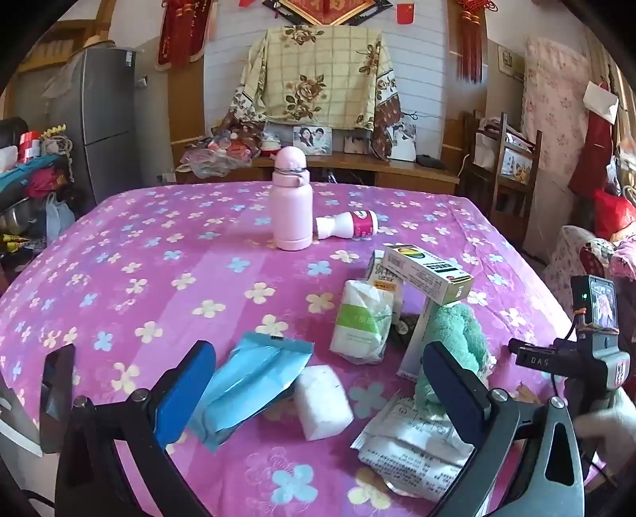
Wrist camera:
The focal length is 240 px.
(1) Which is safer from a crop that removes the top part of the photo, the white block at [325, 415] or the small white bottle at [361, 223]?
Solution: the white block
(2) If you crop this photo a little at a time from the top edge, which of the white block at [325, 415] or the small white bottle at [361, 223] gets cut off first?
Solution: the small white bottle
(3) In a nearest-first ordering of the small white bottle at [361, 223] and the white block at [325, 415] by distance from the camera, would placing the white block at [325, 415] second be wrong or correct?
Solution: wrong
